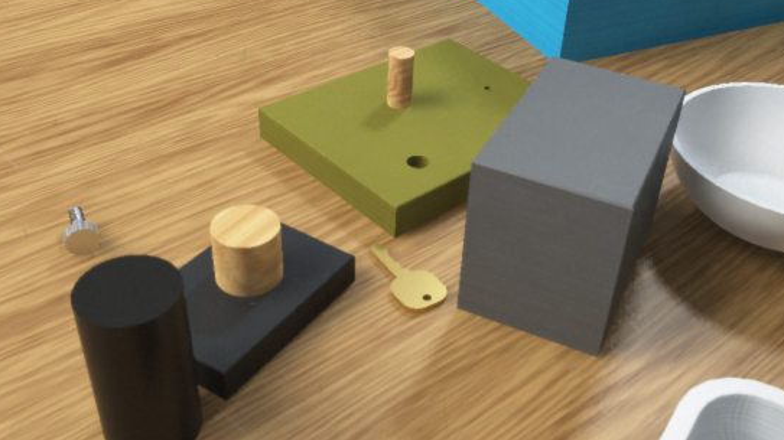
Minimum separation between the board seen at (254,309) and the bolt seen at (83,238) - 4.6 cm
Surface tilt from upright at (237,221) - 90°
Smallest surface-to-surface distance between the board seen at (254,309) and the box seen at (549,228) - 4.5 cm
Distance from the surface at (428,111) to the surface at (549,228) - 15.2 cm
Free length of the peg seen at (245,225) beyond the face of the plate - 2.5 cm
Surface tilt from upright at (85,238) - 0°
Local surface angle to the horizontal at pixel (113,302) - 0°
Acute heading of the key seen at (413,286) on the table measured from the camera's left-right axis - 57°
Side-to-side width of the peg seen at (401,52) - 1.3 cm
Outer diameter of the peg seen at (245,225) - 2.6 cm
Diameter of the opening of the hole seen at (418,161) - 1.1 cm
